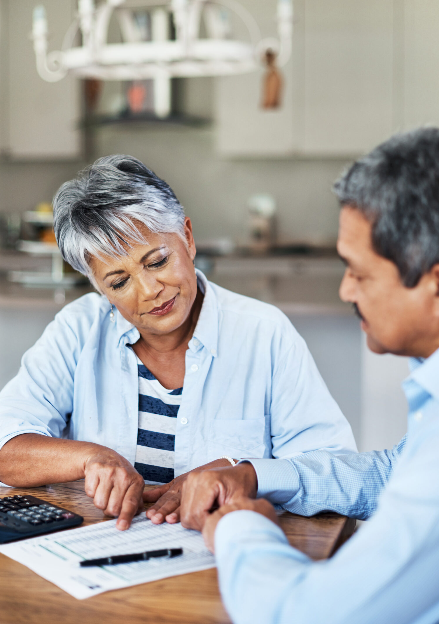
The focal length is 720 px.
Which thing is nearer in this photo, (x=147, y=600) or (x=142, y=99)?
(x=147, y=600)

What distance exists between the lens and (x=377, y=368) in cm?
367

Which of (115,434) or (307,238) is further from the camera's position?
(307,238)

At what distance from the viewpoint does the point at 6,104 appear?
20.7 feet

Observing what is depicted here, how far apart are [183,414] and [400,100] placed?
4.85m

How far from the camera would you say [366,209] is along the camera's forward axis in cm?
85

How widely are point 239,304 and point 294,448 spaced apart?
0.36 meters

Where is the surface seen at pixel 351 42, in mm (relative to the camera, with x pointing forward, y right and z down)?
(5713, 1058, -2152)

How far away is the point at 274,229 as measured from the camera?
247 inches

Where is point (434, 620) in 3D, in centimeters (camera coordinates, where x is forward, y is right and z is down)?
(76, 23, 32)

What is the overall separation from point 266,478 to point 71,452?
0.39 m

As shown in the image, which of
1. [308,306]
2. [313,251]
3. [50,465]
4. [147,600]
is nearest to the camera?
[147,600]

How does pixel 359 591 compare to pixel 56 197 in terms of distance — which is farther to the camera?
pixel 56 197

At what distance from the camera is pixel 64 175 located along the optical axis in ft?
21.8

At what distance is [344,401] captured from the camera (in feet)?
11.1

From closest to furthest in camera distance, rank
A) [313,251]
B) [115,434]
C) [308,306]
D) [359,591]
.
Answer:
[359,591]
[115,434]
[308,306]
[313,251]

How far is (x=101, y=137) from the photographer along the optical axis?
6.55 metres

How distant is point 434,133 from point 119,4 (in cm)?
308

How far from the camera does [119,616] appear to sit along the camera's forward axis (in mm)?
875

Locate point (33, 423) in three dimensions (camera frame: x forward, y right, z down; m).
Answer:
(1.52, -0.39, 0.23)

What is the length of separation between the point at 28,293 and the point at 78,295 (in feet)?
0.95

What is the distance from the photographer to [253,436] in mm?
1594

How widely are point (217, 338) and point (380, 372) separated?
2.23 meters
